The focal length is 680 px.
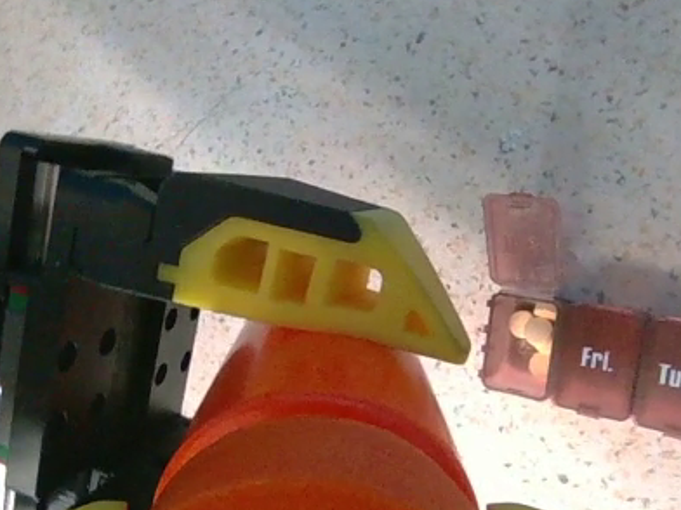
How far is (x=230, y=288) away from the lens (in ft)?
0.431

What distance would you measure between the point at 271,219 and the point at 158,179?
1.48 inches

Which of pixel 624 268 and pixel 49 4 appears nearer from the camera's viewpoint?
pixel 624 268

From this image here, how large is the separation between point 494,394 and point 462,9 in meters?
0.164

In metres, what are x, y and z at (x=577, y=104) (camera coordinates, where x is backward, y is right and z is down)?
(-0.270, 0.091, -0.058)

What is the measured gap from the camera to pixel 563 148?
273 mm

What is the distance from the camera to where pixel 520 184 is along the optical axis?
283 mm

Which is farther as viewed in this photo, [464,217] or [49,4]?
[49,4]

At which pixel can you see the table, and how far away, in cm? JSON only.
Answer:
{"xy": [443, 40], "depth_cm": 30.1}

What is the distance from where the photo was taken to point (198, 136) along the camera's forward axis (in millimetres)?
383

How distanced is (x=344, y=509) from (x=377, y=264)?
6.9 centimetres

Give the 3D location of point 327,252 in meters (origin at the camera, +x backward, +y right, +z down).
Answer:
(-0.132, -0.003, 0.000)

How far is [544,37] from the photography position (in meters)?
0.277

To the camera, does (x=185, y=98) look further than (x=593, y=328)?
Yes

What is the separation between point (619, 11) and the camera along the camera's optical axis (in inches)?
10.30

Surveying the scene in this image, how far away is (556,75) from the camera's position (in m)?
0.274

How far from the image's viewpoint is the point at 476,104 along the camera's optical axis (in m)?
0.293

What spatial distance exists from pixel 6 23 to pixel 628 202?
1.476 ft
